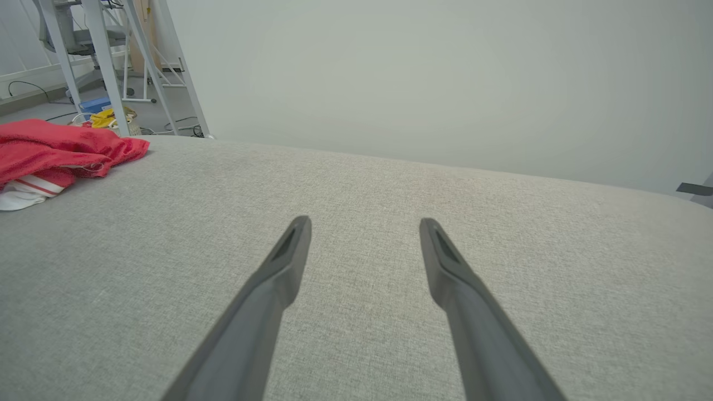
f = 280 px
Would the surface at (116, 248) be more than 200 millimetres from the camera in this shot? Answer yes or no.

yes

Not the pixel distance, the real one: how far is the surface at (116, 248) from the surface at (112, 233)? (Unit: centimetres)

2.8 centimetres

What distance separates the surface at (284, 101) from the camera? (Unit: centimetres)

66.4 centimetres

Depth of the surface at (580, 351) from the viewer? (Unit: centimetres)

17.7 centimetres

